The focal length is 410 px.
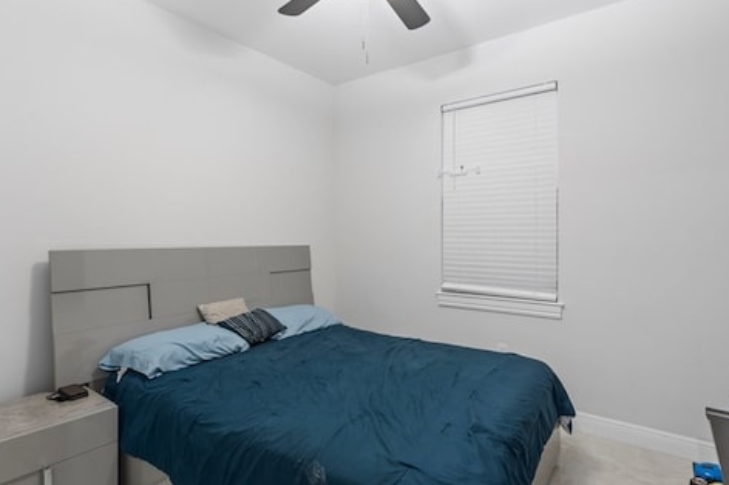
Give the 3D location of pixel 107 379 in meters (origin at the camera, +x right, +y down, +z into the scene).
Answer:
(-1.48, 0.79, 2.44)

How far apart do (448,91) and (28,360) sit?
3.39m

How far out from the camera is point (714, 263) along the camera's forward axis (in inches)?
93.5

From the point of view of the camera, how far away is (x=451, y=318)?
3.45 meters

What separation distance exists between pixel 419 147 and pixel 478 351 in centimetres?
190

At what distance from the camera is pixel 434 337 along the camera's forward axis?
139 inches

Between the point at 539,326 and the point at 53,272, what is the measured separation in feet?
10.2

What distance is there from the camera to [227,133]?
3337 mm

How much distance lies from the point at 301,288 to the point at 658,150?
290 centimetres

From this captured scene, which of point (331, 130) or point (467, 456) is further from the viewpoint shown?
point (331, 130)

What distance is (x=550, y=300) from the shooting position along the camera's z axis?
9.73ft

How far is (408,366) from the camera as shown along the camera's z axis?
91.4 inches

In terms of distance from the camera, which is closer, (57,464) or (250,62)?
(57,464)

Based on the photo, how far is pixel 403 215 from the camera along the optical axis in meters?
3.77

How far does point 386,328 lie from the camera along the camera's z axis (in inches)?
153

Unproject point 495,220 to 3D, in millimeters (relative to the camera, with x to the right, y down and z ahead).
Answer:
(1054, -178, 3243)

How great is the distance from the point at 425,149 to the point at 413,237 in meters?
0.79

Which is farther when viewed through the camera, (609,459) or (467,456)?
(609,459)

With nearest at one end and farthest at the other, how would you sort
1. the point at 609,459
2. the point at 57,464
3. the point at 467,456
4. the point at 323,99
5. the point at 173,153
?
the point at 467,456, the point at 57,464, the point at 609,459, the point at 173,153, the point at 323,99

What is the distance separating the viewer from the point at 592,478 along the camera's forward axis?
7.44ft

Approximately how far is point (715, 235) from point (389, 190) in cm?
243

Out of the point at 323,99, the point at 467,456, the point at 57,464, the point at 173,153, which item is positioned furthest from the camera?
the point at 323,99

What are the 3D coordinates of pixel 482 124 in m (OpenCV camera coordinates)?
(0.97, -0.96, 3.30)
